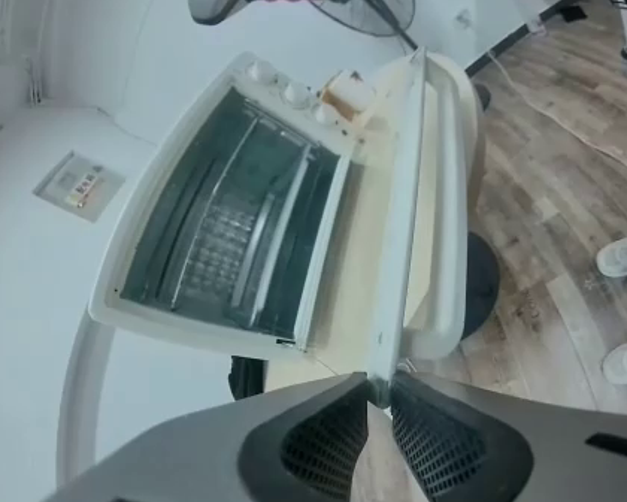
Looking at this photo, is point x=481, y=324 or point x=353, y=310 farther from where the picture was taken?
point x=481, y=324
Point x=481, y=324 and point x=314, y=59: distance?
175.1 cm
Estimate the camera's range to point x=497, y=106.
89.4 cm
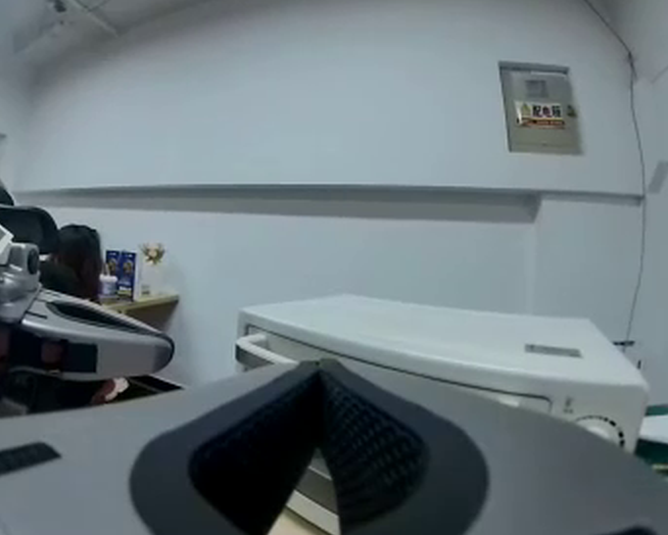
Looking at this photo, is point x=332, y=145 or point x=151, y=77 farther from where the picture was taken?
point x=151, y=77
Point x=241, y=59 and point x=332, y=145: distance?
92.7 cm
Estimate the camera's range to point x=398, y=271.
157.9 cm
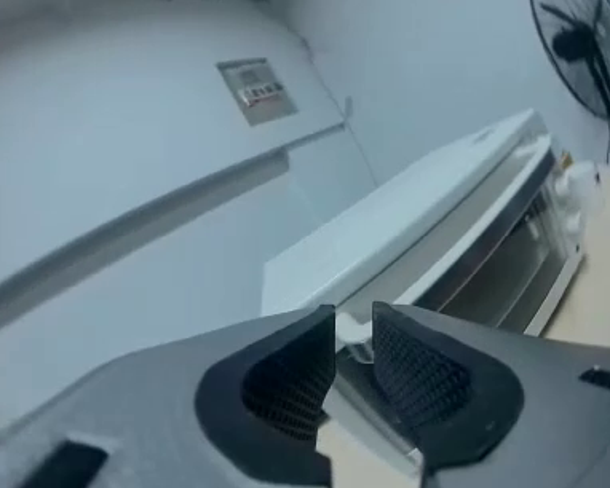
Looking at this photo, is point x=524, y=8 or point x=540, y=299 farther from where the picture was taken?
point x=524, y=8
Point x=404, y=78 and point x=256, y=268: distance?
160.1 cm
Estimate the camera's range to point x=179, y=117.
122.2 cm
